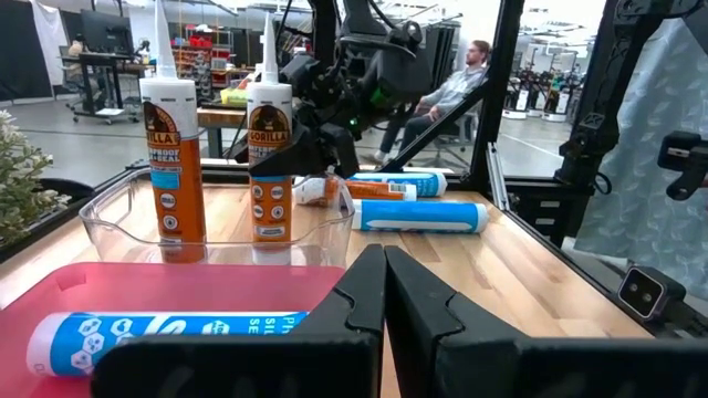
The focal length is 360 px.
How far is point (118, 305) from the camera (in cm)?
32.8
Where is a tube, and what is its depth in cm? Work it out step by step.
Pixel: (456, 217)
Endpoints: (420, 201), (420, 230)
Size in the image = 230 - 201 = 29 px
True size ~ 4.7 cm
Depth = focal length * true size / size in the image = 360 * 4.7 / 29 = 58.3 cm
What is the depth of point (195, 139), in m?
0.37
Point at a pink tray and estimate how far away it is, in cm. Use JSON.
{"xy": [86, 286], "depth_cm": 32.1}
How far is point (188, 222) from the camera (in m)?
0.39
